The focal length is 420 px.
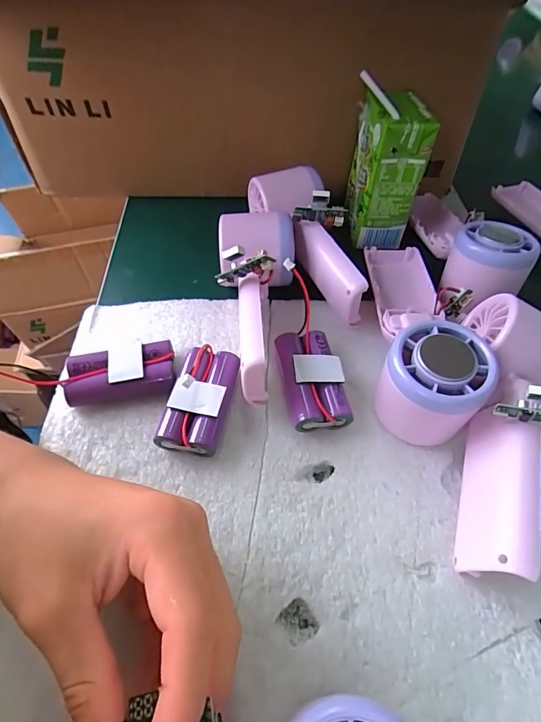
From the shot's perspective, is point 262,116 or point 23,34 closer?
point 23,34

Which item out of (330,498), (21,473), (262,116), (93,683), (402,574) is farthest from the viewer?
(262,116)

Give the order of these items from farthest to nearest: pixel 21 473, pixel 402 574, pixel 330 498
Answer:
pixel 330 498 → pixel 402 574 → pixel 21 473

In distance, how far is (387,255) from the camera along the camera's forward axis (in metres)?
0.337

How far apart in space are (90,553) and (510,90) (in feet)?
4.318

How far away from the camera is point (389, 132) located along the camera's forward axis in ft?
0.989

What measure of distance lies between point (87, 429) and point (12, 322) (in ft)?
1.961

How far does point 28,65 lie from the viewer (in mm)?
320

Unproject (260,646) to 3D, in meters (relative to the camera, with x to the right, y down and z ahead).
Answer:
(-0.005, 0.131, 0.190)

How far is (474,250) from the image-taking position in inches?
11.67

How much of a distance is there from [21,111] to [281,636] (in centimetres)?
43.0

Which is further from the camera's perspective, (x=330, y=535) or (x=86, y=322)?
(x=86, y=322)

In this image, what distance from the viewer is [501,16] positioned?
0.299 m

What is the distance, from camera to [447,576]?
208 mm

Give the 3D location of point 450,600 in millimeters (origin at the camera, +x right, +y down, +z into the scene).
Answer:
(87, 116, 201)

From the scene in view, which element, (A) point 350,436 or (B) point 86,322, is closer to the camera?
(A) point 350,436

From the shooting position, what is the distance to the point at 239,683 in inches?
7.13

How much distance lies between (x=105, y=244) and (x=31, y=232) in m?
0.308

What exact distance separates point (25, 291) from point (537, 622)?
2.531 feet

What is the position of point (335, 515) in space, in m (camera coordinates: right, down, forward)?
(0.035, 0.084, 0.226)

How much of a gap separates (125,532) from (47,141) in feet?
1.202

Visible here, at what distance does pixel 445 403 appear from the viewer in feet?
0.692

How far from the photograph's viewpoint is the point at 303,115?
42.7 centimetres
